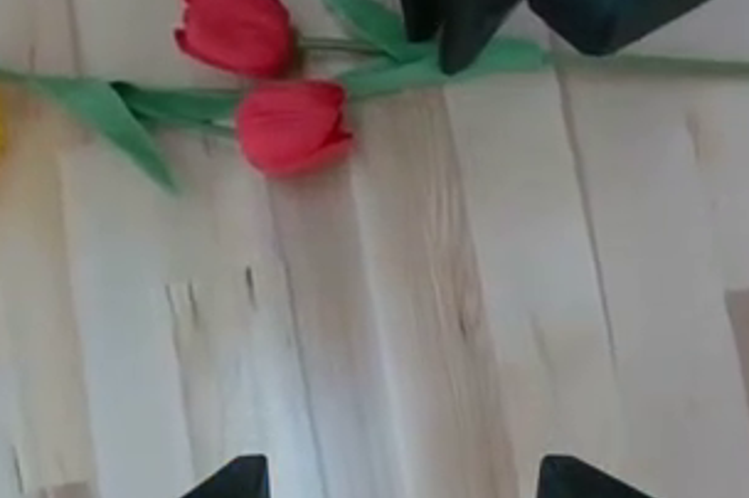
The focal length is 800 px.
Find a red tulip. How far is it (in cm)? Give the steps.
Pixel: (237, 33)
Edge pixels: (176, 30), (294, 30)
Apparent size = 294 - 176 = 118 px
Real size ≈ 4.8 cm
Depth = focal length * real size / apparent size = 800 * 4.8 / 118 = 32.5 cm
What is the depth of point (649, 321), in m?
0.302
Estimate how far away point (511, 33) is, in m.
0.320
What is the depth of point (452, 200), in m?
0.322
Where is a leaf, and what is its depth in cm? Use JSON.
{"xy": [368, 18], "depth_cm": 32.4}
